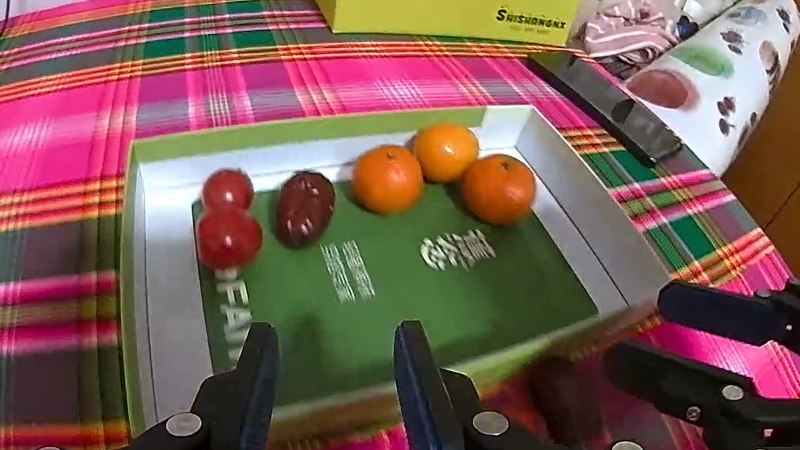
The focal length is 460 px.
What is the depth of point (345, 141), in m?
0.254
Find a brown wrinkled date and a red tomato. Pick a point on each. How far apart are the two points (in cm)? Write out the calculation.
Brown wrinkled date: at (307, 198), depth ~ 21.8 cm
Red tomato: at (228, 232), depth ~ 19.9 cm
Gap in the image plane ~ 3.7 cm
Depth gap = 21.8 - 19.9 = 1.9 cm
Straight-line distance = sqrt(gap in the image plane**2 + depth gap**2) = sqrt(3.7**2 + 1.9**2) = 4.2 cm
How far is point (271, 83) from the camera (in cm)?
32.7
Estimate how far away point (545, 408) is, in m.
0.167
